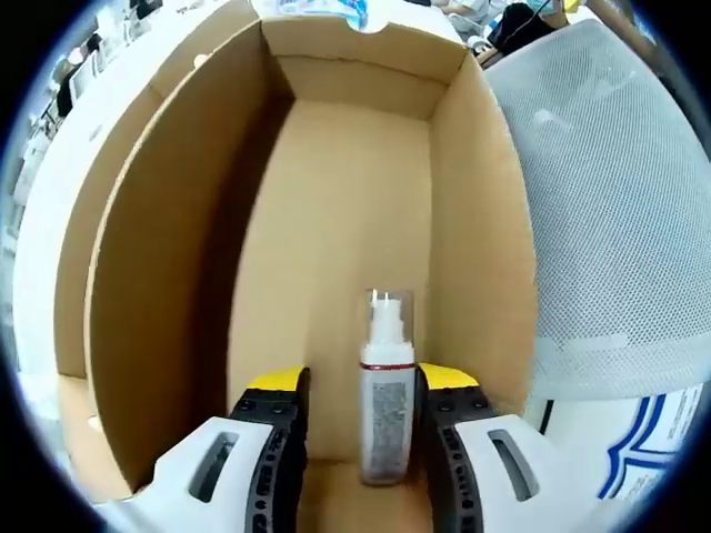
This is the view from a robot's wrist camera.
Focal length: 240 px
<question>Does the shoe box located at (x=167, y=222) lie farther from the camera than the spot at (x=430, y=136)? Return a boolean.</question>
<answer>false</answer>
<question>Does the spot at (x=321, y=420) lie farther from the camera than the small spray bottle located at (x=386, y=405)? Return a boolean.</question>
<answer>true</answer>
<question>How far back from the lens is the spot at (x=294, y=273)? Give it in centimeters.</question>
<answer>13.7</answer>
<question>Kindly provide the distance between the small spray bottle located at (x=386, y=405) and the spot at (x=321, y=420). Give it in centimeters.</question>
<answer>6.2</answer>
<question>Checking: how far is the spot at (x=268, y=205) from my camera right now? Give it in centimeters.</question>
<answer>14.3</answer>
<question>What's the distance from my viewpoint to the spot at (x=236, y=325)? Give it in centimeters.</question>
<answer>12.4</answer>
